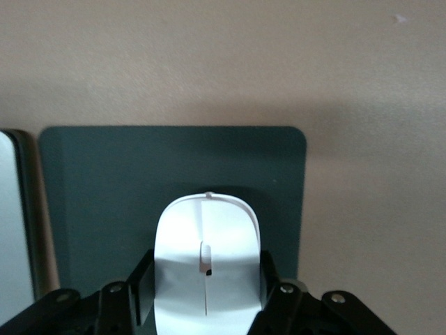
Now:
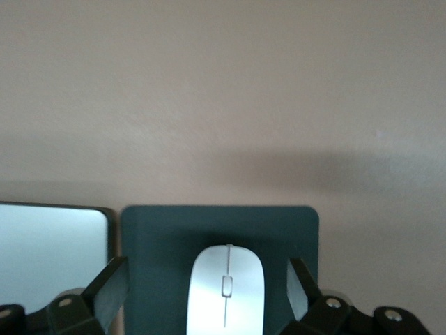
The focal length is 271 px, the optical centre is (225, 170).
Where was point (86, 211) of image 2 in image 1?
out of view
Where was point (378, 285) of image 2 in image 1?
[376, 229]
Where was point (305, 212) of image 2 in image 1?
[288, 134]
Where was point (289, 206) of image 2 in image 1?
[267, 126]
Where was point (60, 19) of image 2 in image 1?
out of view
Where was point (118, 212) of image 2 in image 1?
[35, 135]
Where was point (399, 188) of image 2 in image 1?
[417, 102]
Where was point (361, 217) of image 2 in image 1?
[362, 142]
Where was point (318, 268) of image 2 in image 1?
[302, 208]
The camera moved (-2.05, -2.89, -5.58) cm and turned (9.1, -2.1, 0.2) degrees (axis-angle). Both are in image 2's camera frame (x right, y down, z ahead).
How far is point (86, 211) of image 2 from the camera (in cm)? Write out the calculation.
In image 1: out of view, so can't triangulate
Depth ≈ 21.4 cm
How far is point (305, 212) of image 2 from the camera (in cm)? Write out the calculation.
In image 1: (288, 134)
Lens distortion: small
Corrected for the turn = (288, 134) rotated by (-9.1, 2.1, -0.2) degrees = (298, 177)
Parallax in y = 177 - 212 = -35 px
Pixels from centre = 177 - 170 = 7 px
Depth = (focal length * move down - pixels from centre * move ahead) / parallax = (271 * (-2.89) - 7 * (-5.58)) / (-35) = (-783.19 - (-39.06)) / (-35) = -744.13 / (-35) = 21.3 cm
